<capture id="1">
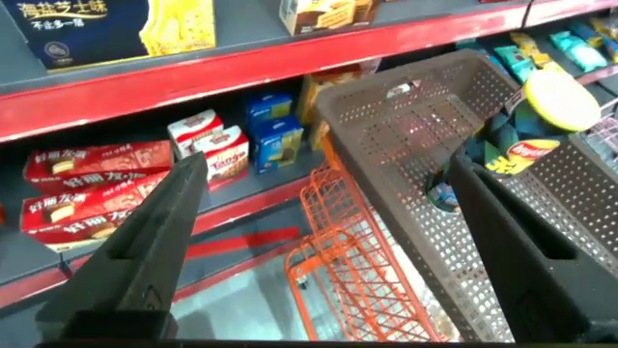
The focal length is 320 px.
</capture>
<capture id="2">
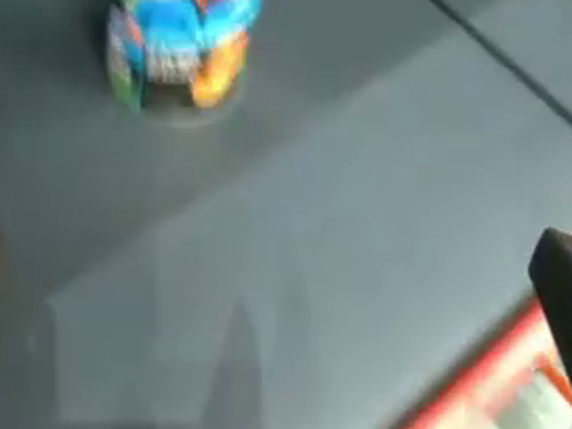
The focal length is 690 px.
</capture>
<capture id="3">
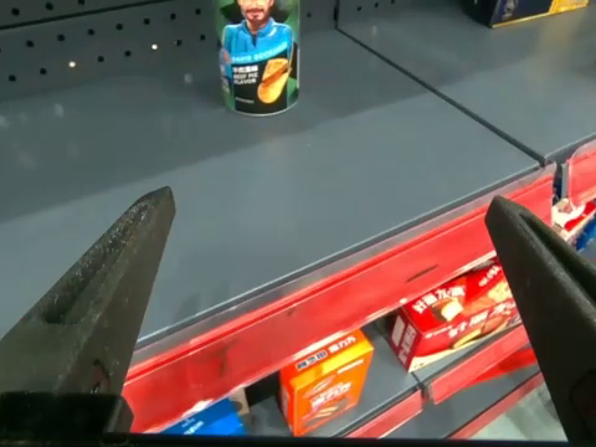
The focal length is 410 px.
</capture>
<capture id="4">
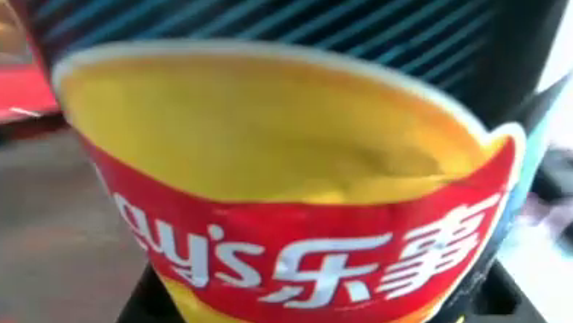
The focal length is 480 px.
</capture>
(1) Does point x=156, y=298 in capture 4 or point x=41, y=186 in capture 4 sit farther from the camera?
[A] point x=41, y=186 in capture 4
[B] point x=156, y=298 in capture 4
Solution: A
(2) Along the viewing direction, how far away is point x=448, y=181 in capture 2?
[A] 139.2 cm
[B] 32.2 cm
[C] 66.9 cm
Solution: B
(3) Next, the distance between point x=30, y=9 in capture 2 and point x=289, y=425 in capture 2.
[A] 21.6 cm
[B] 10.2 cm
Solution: A
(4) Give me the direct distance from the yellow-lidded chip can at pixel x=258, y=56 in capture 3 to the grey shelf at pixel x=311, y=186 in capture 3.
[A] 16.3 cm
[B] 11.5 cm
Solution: B
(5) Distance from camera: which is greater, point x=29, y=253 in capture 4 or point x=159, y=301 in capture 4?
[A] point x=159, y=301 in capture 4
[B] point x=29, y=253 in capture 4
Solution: B
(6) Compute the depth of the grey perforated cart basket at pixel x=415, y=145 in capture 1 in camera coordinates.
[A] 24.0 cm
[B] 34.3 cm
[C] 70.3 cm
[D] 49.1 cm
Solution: D
